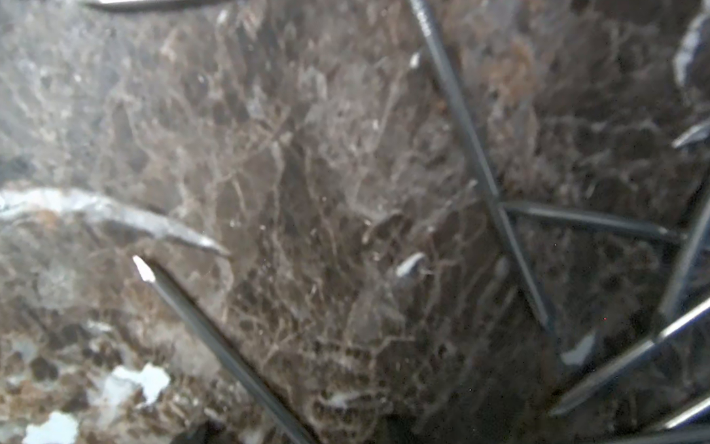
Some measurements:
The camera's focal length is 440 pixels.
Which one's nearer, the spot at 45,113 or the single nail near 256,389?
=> the spot at 45,113
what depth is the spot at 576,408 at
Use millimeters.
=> 104 mm
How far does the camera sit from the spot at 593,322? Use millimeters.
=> 97 mm
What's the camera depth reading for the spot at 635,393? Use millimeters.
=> 104 mm
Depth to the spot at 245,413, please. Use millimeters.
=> 94 mm
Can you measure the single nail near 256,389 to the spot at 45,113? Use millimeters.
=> 64 mm
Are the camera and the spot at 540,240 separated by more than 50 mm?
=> yep
